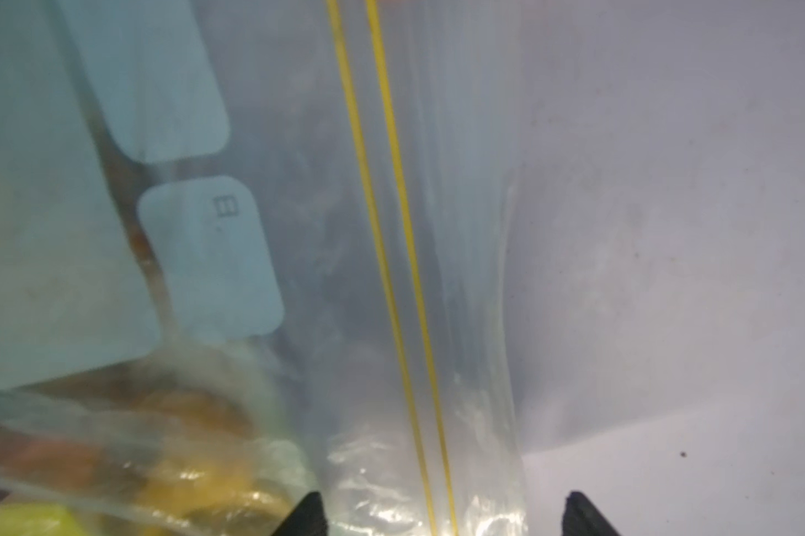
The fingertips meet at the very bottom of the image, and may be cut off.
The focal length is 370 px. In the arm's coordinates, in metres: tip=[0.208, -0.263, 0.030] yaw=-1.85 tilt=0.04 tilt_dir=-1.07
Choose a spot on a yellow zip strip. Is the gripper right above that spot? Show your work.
Yellow zip strip: pixel (406, 220)
Going straight down, the gripper lands at: (434, 451)
Gap right in the picture ≈ -0.006 m
Gap up in the picture ≈ 0.066 m
Picture right, in the arm's axes = (cos(yaw), sin(yaw)) = (cos(-1.85), sin(-1.85)) = (-0.276, -0.961)
Picture up, in the arm's axes = (-sin(yaw), cos(yaw)) = (0.961, -0.276)
Move = gap right × picture right + gap up × picture up = -0.006 × (-0.276, -0.961) + 0.066 × (0.961, -0.276) = (0.065, -0.012) m
Target = tip + move = (0.208, -0.263) + (0.065, -0.012) = (0.273, -0.275) m
Length of the move = √(0.065² + (-0.012)²) = 0.066 m
Lined up (within 0.02 m)? 0.066 ≥ 0.02, so no
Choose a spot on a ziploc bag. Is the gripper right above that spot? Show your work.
Ziploc bag: pixel (200, 186)
Going straight down, the gripper lands at: (434, 451)
Gap right in the picture ≈ -0.050 m
Gap up in the picture ≈ 0.074 m
Picture right, in the arm's axes = (cos(yaw), sin(yaw)) = (cos(-1.85), sin(-1.85)) = (-0.276, -0.961)
Picture up, in the arm's axes = (-sin(yaw), cos(yaw)) = (0.961, -0.276)
Move = gap right × picture right + gap up × picture up = -0.050 × (-0.276, -0.961) + 0.074 × (0.961, -0.276) = (0.085, 0.028) m
Target = tip + move = (0.208, -0.263) + (0.085, 0.028) = (0.293, -0.235) m
Length of the move = √(0.085² + 0.028²) = 0.089 m
Lined up (within 0.02 m)? 0.089 ≥ 0.02, so no
